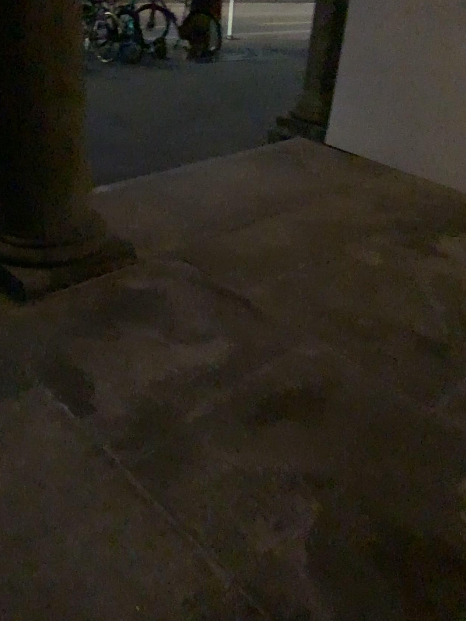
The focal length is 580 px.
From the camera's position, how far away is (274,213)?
3.49 meters

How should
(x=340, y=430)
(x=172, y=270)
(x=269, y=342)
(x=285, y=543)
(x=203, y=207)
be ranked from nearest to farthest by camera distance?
(x=285, y=543), (x=340, y=430), (x=269, y=342), (x=172, y=270), (x=203, y=207)

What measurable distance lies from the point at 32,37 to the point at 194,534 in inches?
71.7

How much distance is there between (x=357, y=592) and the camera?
4.98 feet

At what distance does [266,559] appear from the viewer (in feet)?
5.14

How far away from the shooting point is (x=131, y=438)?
1895 millimetres

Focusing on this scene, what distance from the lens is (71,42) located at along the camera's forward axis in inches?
88.4

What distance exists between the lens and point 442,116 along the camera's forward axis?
3.87 metres

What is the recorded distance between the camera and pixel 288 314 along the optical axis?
2580 millimetres

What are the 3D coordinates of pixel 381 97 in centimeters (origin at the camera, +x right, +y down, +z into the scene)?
(107, -152, 415)

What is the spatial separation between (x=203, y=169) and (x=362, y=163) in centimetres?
123

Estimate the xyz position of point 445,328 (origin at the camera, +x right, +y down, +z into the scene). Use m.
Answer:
(0.93, 0.08, 2.57)

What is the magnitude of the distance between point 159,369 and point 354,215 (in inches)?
73.7

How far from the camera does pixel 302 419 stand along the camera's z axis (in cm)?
204

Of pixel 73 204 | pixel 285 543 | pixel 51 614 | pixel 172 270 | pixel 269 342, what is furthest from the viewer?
pixel 172 270

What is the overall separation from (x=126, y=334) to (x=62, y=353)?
27 cm

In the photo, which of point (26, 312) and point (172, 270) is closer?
point (26, 312)

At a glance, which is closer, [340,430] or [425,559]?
[425,559]

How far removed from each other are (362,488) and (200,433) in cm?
54

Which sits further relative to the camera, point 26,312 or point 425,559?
point 26,312

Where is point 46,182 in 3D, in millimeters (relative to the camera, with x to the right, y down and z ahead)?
(-784, -536, 2432)

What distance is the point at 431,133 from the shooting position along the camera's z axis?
3962 millimetres

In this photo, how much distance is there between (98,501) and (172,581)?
1.07 ft
